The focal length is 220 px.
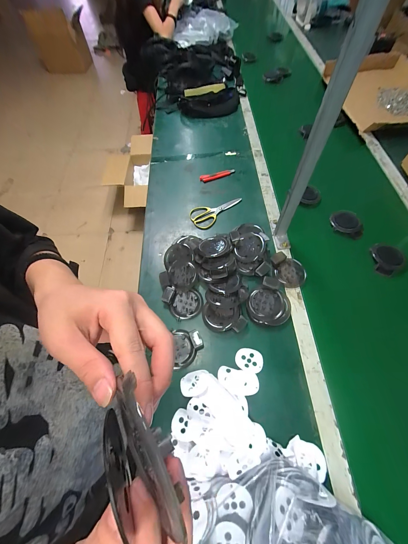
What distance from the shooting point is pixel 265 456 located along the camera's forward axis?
16.53 inches

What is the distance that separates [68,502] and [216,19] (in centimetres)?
204.3

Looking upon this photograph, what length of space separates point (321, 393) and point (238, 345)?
198 mm

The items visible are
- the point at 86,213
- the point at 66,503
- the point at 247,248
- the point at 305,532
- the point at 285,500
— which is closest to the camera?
the point at 66,503

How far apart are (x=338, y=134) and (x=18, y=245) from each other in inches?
48.02

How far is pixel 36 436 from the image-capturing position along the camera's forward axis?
0.642 ft

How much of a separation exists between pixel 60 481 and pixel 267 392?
1.382ft

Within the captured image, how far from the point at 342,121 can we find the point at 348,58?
2.644ft

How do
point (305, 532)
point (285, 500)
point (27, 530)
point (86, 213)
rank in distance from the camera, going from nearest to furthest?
point (27, 530) → point (305, 532) → point (285, 500) → point (86, 213)

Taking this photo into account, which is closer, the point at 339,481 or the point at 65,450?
the point at 65,450

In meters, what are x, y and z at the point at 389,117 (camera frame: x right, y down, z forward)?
(0.837, -0.695, 1.004)

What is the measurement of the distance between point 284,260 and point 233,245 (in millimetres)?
147

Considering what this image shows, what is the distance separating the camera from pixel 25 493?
0.573 ft

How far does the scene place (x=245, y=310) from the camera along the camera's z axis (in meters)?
0.553

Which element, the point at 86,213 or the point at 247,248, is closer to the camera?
the point at 247,248

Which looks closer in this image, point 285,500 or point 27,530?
point 27,530

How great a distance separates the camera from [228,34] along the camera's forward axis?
1.433 m

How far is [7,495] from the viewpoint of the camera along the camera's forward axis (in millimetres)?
165

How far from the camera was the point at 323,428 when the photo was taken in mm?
447

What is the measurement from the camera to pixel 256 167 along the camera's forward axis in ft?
2.790

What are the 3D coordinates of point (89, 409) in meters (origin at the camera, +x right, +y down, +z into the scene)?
(-0.128, 0.154, 0.249)

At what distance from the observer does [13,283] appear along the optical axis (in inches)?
10.36

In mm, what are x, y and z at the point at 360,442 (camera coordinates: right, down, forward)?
(496, 541, 705)
